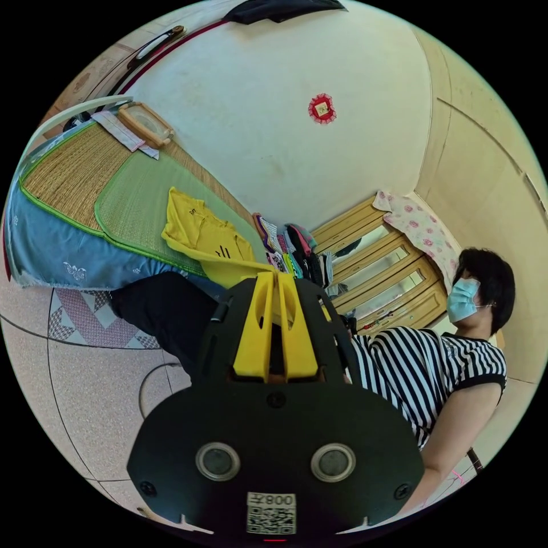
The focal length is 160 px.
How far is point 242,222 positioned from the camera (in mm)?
1721

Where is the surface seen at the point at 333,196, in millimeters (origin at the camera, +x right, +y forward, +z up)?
(1041, 2536, 1475)

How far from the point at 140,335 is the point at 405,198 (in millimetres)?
4552

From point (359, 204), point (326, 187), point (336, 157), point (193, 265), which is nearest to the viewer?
point (193, 265)

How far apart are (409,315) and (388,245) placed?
4.298ft

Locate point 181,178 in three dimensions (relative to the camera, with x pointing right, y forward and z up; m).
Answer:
(-0.697, 0.924, 0.734)

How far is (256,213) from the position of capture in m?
2.303

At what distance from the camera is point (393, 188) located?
8.985 feet

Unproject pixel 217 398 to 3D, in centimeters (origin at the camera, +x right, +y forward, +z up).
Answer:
(-2.2, 4.7, -4.5)

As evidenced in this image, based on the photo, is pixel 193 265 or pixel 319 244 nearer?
pixel 193 265

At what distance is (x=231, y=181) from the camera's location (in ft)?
5.595

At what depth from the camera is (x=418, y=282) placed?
212.8 centimetres

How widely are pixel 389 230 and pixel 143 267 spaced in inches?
137.36

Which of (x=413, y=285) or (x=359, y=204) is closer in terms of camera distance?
(x=413, y=285)

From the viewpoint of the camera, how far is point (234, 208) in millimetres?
1740

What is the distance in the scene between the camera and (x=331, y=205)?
9.054ft

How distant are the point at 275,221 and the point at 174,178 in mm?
1956

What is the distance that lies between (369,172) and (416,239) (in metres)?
1.467

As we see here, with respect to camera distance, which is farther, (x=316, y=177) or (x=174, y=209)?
(x=316, y=177)

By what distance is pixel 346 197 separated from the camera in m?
2.670

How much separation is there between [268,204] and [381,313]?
2.537 meters

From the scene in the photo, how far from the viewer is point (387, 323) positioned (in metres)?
2.208

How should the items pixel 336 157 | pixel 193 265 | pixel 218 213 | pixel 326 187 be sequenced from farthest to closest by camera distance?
pixel 326 187
pixel 336 157
pixel 218 213
pixel 193 265
